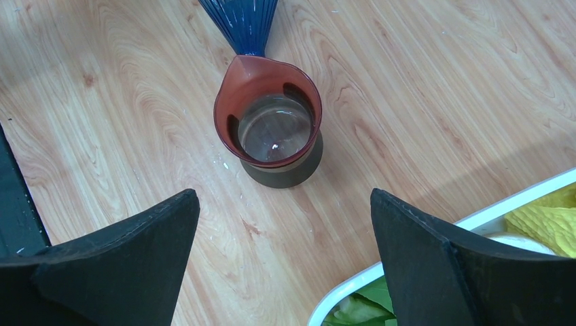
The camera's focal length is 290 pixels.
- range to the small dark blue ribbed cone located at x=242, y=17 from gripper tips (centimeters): 21.8
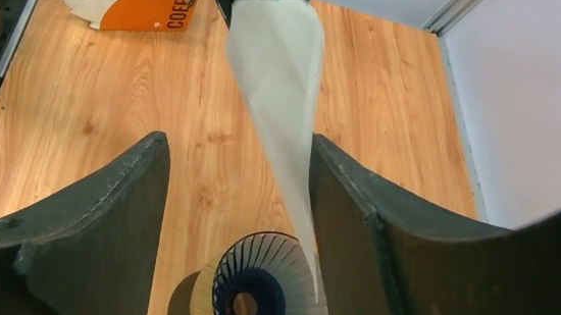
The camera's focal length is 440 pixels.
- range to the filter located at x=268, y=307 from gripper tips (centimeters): 28.4
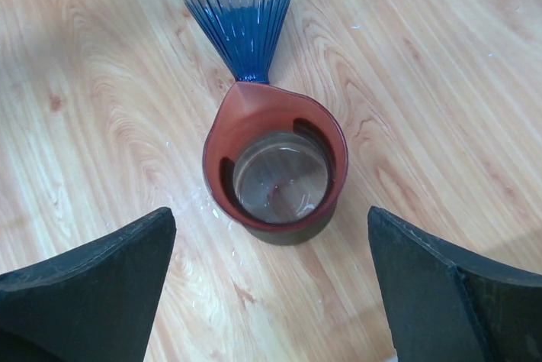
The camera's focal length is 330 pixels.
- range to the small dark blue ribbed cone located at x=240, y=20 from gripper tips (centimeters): 19.2
